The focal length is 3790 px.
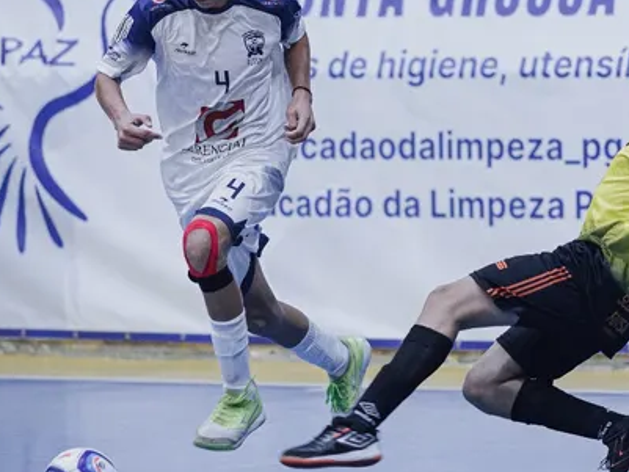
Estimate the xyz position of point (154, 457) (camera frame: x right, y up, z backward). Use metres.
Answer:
(-0.62, -0.86, -14.82)

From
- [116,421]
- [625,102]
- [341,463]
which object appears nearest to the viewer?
[341,463]

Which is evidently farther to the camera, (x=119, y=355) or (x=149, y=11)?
(x=119, y=355)

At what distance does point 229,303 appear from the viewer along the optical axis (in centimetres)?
1360

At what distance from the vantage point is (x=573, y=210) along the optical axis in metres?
20.7

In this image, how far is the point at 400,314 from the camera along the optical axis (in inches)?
828

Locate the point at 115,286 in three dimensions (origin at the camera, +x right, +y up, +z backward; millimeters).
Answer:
(-1141, -288, -21811)

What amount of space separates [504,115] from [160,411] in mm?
3847

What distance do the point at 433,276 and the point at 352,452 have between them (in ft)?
29.6

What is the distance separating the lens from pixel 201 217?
517 inches

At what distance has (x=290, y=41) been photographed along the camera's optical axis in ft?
46.3

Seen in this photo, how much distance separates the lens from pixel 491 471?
14.0 m

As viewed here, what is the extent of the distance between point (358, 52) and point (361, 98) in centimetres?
27

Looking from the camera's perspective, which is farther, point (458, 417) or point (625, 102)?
point (625, 102)

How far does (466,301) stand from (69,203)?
979 cm

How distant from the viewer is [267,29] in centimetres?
1396

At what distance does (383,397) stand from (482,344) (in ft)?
28.2

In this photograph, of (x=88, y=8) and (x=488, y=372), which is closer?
(x=488, y=372)

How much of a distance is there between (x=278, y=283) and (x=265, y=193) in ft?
25.5

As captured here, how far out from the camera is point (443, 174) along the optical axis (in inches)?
827

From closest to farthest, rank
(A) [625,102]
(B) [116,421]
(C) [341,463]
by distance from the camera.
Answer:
(C) [341,463], (B) [116,421], (A) [625,102]

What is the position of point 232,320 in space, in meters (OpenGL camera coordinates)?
(-0.29, -0.30, -13.67)

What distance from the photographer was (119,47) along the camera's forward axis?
45.2 feet
